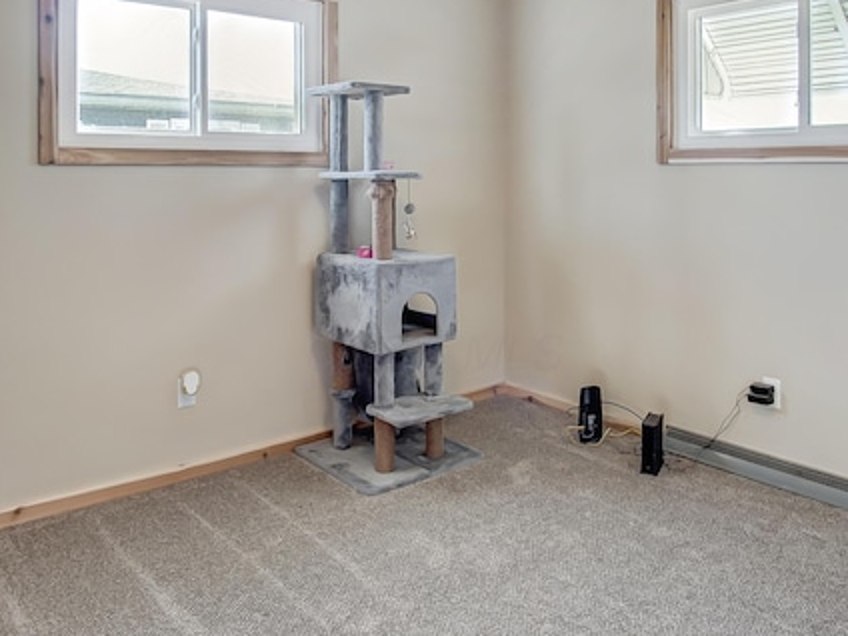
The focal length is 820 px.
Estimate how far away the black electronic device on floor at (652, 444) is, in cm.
344.9
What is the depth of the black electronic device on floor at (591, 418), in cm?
387.7
